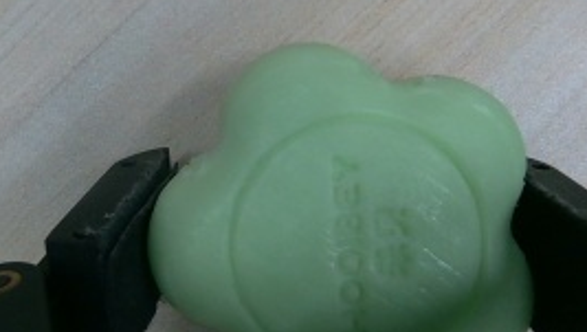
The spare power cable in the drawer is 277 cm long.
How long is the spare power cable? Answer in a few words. 277 cm
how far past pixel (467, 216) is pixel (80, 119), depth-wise 3.6 centimetres
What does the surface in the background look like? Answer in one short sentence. It is a pale surface with a light wood grain.
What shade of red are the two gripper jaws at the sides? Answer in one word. Black
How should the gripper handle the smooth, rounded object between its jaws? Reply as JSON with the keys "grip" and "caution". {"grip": "hold it by opposite sides with gentle, even pressure", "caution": "its smooth surface may slip or get marked if squeezed too hard"}
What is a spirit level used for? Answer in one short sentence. It is used to check whether a surface is level or upright.
